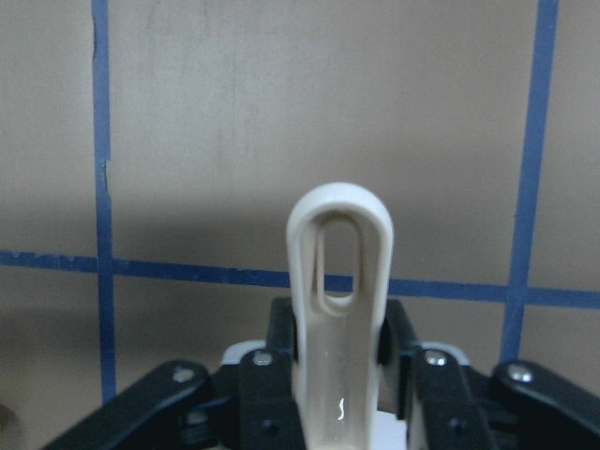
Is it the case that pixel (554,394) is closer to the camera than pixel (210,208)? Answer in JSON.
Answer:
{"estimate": true}
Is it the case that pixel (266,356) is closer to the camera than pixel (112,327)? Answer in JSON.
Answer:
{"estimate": true}
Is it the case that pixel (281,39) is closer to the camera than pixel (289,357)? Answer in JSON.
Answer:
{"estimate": false}
